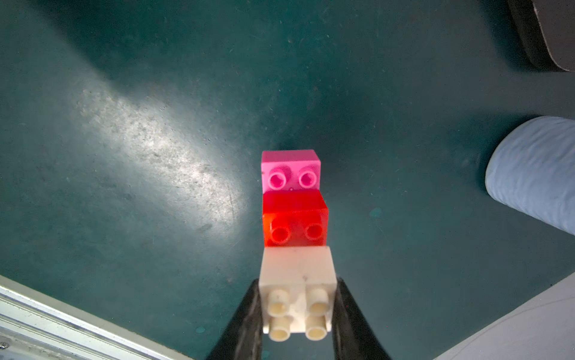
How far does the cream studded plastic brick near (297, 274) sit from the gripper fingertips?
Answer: approx. 1.4 centimetres
